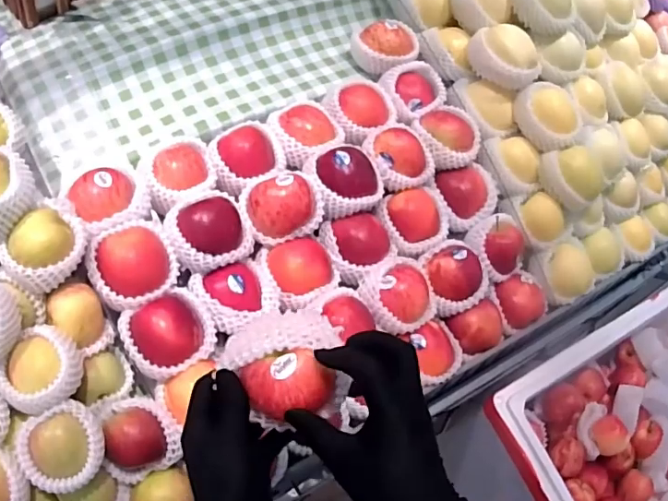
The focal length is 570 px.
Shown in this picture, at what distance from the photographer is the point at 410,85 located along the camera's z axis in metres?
0.77

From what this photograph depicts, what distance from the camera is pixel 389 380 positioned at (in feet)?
1.21

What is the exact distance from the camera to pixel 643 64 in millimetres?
854

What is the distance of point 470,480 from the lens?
854 millimetres

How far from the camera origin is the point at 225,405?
40.8 cm

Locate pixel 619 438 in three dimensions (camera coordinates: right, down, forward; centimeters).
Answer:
(49.2, 29.9, 85.1)

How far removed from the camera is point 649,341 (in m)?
1.01

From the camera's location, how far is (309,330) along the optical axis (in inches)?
16.07

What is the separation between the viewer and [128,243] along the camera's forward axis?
55.5 centimetres

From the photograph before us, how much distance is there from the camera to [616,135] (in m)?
0.79
